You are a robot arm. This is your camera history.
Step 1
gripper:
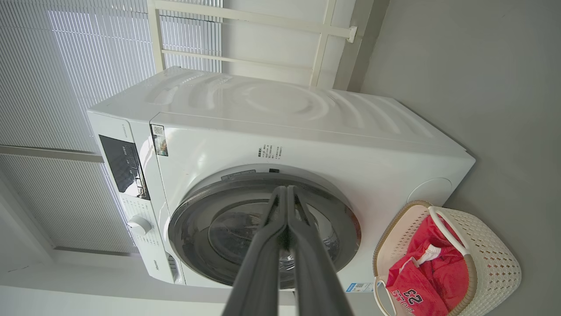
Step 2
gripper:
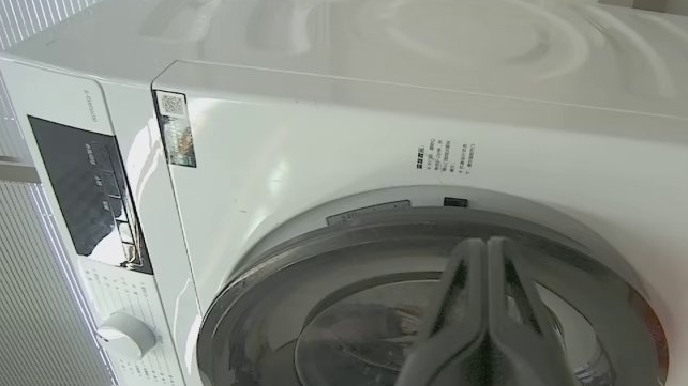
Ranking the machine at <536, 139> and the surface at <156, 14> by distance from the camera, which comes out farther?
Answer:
surface at <156, 14>
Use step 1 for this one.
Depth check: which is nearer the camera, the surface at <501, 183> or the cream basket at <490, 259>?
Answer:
cream basket at <490, 259>
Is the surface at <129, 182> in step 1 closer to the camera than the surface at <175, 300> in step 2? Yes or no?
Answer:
yes
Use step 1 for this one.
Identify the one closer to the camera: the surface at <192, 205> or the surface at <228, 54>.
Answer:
surface at <192, 205>
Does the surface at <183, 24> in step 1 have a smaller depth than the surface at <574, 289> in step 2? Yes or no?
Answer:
no
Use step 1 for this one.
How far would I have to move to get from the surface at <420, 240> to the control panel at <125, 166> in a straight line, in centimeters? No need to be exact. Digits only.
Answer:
70
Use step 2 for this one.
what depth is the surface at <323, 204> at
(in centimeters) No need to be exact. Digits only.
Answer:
50
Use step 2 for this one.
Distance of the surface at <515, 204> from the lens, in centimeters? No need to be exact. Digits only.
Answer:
45
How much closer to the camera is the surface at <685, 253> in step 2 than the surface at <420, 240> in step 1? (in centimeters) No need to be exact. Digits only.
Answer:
7
